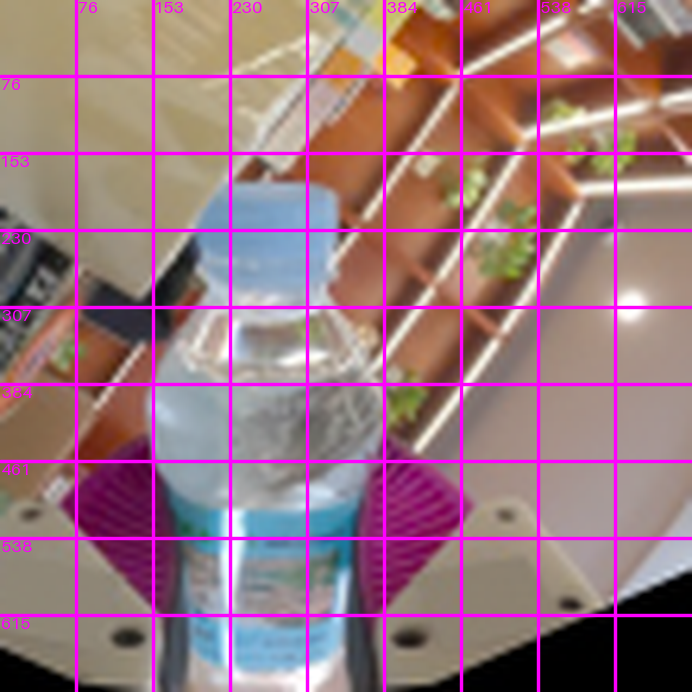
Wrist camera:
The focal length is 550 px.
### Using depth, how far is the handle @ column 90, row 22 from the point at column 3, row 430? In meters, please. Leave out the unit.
1.07

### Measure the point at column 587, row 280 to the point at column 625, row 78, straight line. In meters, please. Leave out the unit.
1.14

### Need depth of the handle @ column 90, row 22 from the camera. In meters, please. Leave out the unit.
0.07

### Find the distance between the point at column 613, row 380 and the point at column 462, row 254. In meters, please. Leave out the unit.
0.94

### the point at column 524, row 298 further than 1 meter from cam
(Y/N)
Y

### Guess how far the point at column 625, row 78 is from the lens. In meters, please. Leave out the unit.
1.48

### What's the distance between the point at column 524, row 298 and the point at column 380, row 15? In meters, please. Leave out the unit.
2.40

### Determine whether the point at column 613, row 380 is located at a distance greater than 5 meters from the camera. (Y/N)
N

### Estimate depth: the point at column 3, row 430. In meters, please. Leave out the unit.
0.92

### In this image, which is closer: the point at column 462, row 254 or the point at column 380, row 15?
point at column 380, row 15

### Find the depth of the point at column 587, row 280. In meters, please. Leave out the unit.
2.46

